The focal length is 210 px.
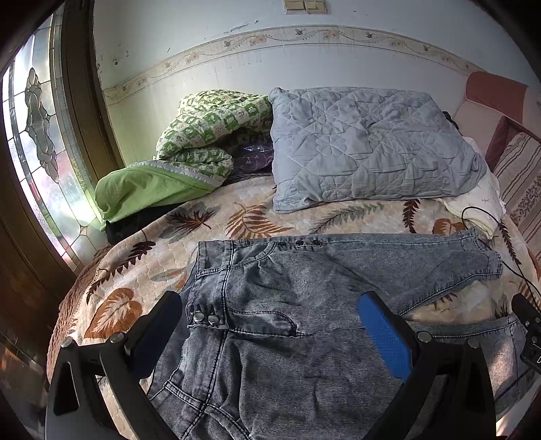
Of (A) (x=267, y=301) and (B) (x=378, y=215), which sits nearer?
(A) (x=267, y=301)

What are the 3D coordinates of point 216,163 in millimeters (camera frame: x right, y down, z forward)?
(-158, -209, 585)

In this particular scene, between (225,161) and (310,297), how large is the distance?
18.35 inches

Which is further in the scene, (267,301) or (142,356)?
(267,301)

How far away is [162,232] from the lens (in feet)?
1.596

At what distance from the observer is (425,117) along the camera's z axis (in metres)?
0.412

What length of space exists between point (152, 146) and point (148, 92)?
30.2 centimetres

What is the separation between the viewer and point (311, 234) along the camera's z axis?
434 mm

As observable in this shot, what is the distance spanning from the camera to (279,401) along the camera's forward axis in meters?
0.175

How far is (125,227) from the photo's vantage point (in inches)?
18.43

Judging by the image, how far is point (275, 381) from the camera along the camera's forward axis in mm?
196

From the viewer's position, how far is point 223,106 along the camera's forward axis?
0.551m

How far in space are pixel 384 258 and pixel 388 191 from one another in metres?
0.215

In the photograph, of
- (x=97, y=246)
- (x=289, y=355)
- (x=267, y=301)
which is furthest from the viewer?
(x=97, y=246)

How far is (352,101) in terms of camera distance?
1.543 feet

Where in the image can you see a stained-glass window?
(37, 135)

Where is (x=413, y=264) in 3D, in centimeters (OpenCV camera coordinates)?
(25.5, 5.6, 30.0)

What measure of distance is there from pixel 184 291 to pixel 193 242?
15.0 cm
